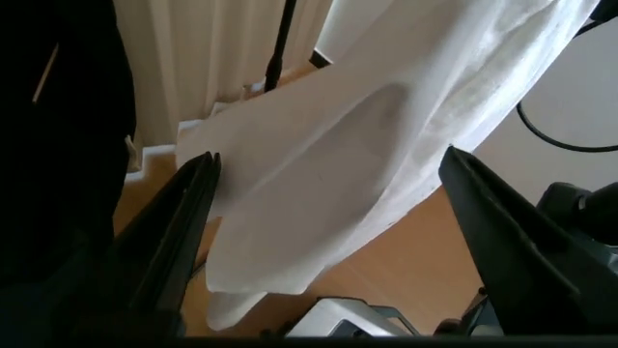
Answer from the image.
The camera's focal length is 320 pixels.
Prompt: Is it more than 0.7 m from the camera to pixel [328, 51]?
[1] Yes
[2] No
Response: 1

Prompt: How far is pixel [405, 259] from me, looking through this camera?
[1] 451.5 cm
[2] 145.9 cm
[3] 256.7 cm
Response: 2

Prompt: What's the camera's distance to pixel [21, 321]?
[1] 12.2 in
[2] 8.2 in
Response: 1

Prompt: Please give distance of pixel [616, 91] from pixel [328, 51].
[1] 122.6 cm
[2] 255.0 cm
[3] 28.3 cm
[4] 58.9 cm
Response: 1

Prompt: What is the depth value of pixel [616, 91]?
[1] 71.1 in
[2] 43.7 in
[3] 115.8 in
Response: 2

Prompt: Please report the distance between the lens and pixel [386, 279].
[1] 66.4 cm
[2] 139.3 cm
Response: 2

